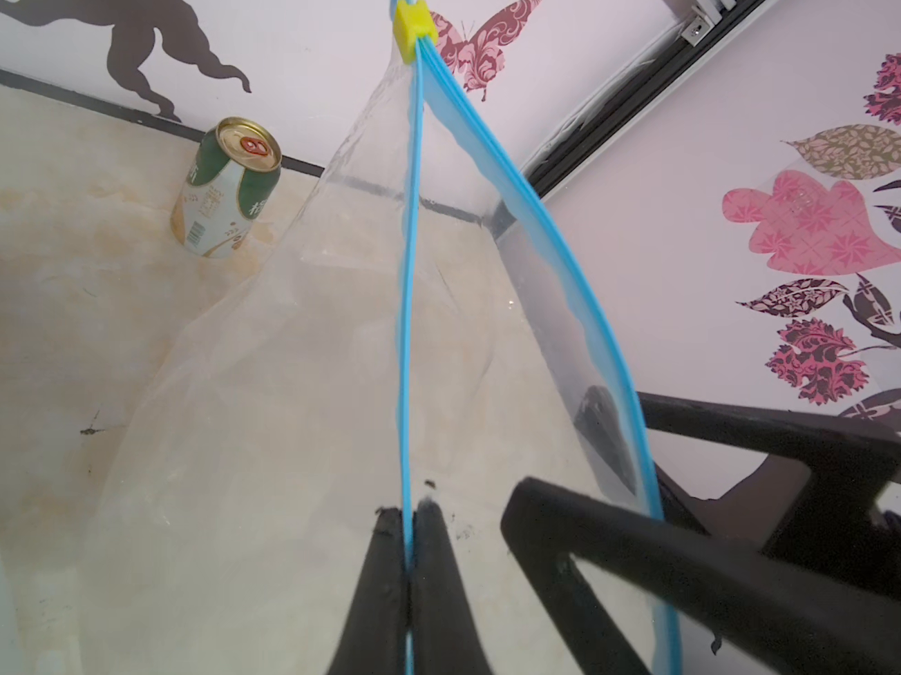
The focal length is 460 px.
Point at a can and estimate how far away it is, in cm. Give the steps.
Location: (233, 177)
Edge pixels: (189, 250), (259, 125)
Size in the image = √((259 − 189)² + (250 − 125)²) = 143 px
Real size ≈ 12.0 cm
Depth = focal length × real size ÷ size in the image = 460 × 12.0 ÷ 143 = 38.6 cm
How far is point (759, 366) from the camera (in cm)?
54.9
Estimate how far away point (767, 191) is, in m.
0.562
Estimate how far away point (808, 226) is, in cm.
52.9
